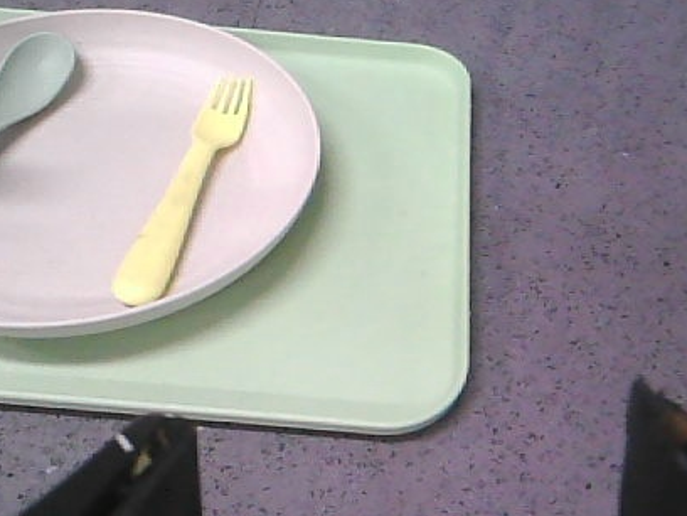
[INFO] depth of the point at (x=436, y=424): 34 centimetres
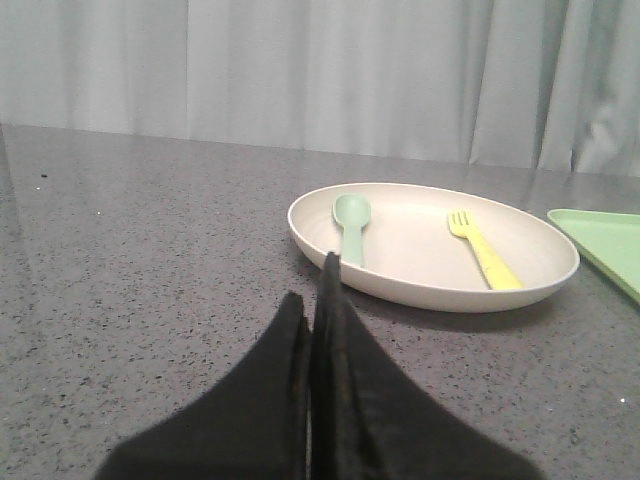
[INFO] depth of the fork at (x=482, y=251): 40 centimetres
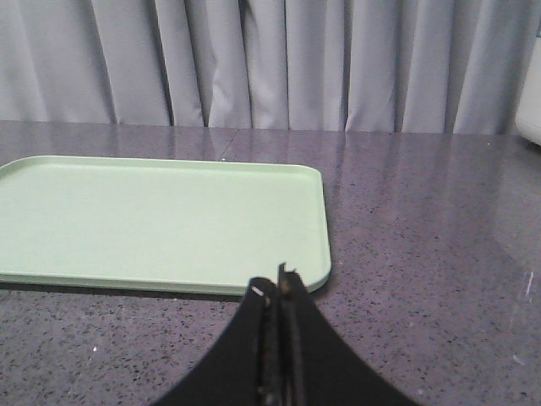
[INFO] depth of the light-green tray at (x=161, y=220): 39 centimetres
